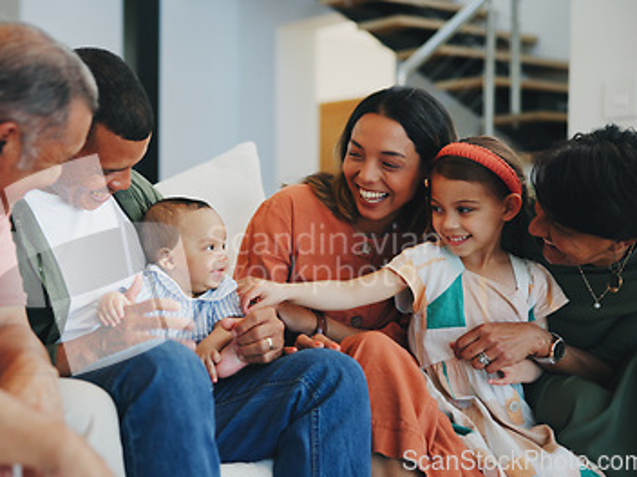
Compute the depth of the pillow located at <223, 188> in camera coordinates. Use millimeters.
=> It's 2596 mm away.
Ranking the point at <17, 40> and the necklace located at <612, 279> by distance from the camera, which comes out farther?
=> The necklace located at <612, 279> is deeper.
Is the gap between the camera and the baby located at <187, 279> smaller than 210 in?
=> yes
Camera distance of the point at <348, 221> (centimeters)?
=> Somewhere near 236.1 cm.
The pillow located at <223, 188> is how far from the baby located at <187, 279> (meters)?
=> Approximately 0.435 m.
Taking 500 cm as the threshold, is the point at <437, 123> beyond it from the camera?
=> no
